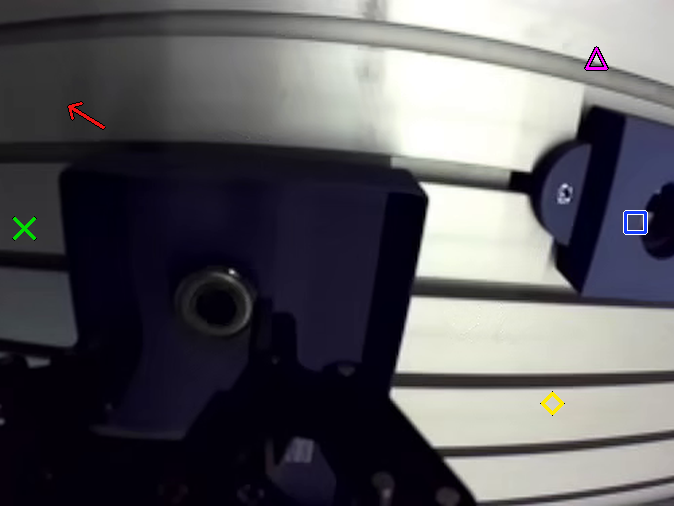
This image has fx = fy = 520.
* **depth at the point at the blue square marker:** 18.2 centimetres.
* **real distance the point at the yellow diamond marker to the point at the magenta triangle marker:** 17.4 centimetres.
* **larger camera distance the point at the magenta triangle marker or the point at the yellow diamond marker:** The point at the yellow diamond marker.
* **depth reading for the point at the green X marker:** 19.2 centimetres.
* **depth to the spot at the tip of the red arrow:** 17.4 centimetres.
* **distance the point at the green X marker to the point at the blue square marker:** 25.5 centimetres.
